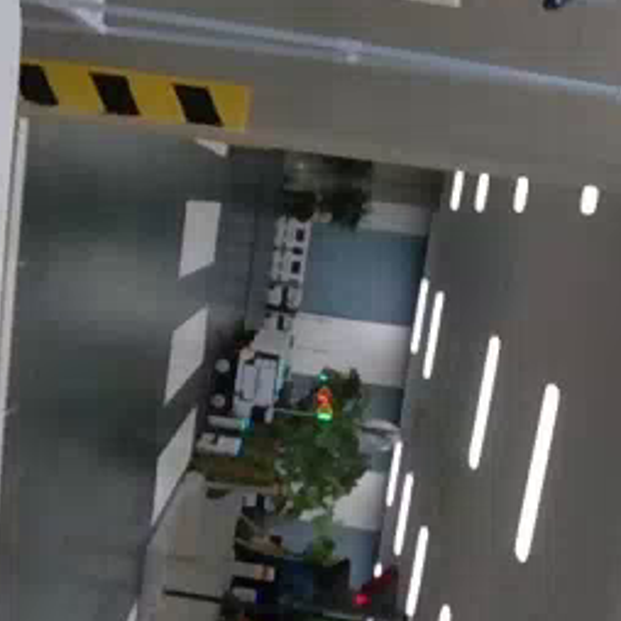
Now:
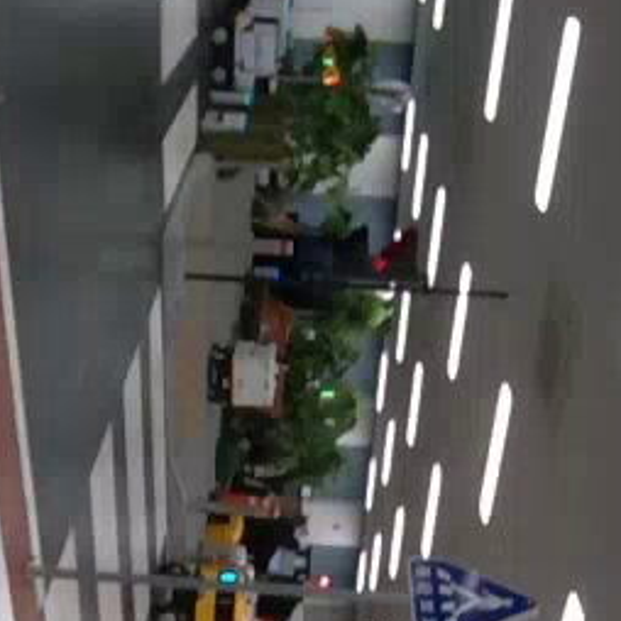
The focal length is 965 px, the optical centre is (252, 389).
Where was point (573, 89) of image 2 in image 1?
[552, 448]
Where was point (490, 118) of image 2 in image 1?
[473, 466]
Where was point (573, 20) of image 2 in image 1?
[553, 387]
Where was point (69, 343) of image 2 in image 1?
out of view
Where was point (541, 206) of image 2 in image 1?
[521, 556]
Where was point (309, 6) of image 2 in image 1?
[308, 346]
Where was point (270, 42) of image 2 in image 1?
[269, 376]
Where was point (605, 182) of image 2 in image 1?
[583, 540]
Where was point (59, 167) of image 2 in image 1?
[57, 475]
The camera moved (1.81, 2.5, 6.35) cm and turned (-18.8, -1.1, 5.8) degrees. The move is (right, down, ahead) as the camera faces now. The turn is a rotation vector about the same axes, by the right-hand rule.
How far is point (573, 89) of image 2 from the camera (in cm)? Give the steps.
Same point in image 1: (552, 448)
Lens distortion: small
Without the rotation = (552, 448) rotated by (18.8, 1.1, -5.8) degrees = (573, 91)
Shift in y = 91 - 89 = 2 px, too small to triangulate
Depth ≈ 615.0 cm
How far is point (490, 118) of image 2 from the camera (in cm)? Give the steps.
Same point in image 1: (473, 466)
Lens distortion: small
Without the rotation = (473, 466) rotated by (18.8, 1.1, -5.8) degrees = (491, 119)
Shift in x = 491 - 490 = 1 px, too small to triangulate
Depth ≈ 844.8 cm
